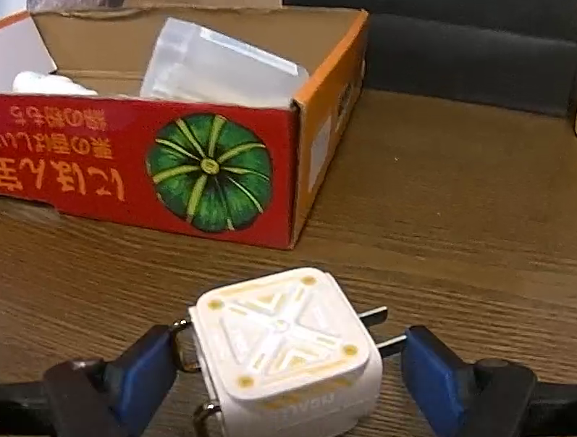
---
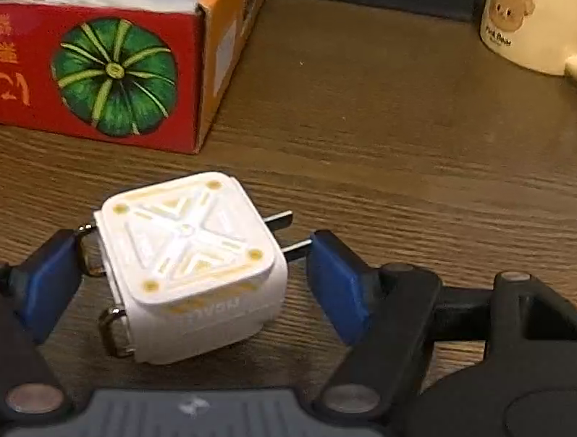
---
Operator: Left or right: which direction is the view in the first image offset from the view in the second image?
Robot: Left
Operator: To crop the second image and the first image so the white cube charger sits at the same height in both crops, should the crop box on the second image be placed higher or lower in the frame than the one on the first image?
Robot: Higher
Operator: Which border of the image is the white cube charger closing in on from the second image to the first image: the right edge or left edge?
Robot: Right edge
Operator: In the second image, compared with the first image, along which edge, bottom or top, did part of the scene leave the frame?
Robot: Top
